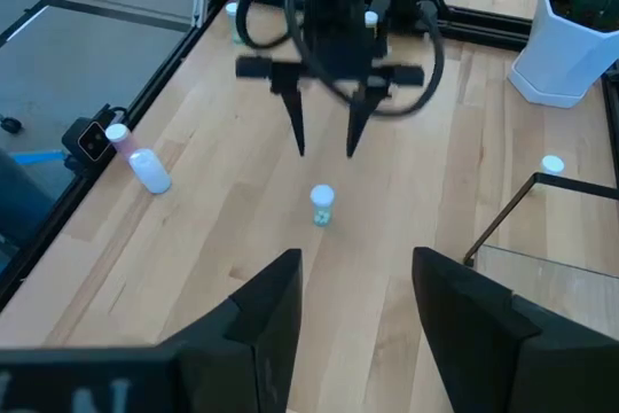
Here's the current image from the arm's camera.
* **TCP to the round cap at pixel column 321, row 194 along tool axis:** 326 mm.
* **the round cap at pixel column 321, row 194 offset from gripper (L/R):** 17 mm left.
